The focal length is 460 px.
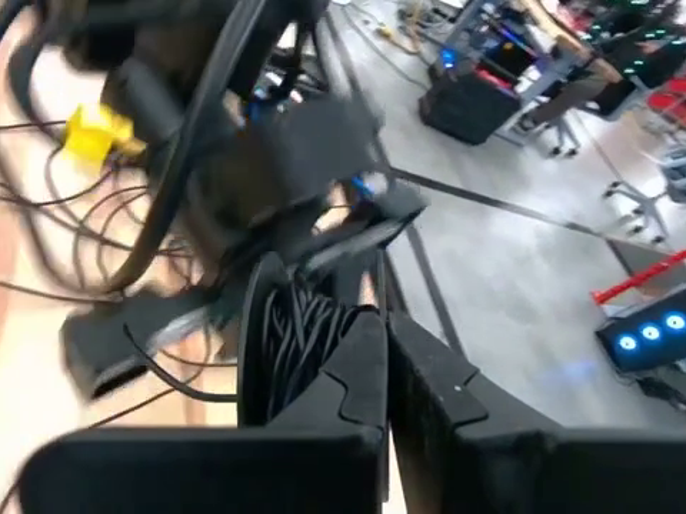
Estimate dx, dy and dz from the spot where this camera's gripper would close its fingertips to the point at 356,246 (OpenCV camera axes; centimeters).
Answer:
(-0.3, -2.3, 11.1)

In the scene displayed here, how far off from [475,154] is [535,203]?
1.703 feet

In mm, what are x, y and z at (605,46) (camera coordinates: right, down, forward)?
(1672, -1344, 2920)

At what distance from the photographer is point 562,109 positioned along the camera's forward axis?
3.182m

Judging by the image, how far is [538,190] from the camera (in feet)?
10.198

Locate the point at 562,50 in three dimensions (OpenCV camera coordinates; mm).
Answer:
(1333, -1256, 2785)

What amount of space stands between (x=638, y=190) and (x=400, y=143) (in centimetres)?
262.3

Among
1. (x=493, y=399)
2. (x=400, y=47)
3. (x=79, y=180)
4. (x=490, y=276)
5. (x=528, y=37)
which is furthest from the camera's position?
(x=400, y=47)

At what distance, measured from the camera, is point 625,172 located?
4.314m

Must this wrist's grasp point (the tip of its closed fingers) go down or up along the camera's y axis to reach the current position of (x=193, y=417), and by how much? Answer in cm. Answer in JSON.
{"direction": "down", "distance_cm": 8.8}

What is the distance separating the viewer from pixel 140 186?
14.93 inches

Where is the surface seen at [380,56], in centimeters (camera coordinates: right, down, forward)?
(23.7, -126.2, 288.3)

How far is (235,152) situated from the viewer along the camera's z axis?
17.7 centimetres

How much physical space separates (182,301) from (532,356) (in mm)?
2102

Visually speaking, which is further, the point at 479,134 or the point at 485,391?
the point at 479,134

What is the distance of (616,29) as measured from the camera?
2.955m

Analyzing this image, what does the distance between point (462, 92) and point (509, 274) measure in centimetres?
106.9

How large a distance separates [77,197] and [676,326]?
8.523ft

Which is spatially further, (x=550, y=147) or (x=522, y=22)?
(x=550, y=147)

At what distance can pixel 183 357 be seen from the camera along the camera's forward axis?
12.62 inches

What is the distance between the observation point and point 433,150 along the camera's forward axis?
2573mm

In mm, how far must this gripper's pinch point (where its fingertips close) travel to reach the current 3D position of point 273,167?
83

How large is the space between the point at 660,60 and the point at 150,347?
153.88 inches

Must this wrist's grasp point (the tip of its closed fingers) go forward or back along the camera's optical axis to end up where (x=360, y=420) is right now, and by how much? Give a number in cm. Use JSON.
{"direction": "back", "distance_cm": 5.1}

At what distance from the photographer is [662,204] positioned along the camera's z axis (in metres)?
3.892

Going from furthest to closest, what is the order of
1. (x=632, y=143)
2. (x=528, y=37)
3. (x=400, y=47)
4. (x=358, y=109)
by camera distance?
1. (x=632, y=143)
2. (x=400, y=47)
3. (x=528, y=37)
4. (x=358, y=109)

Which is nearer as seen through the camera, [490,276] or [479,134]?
[490,276]
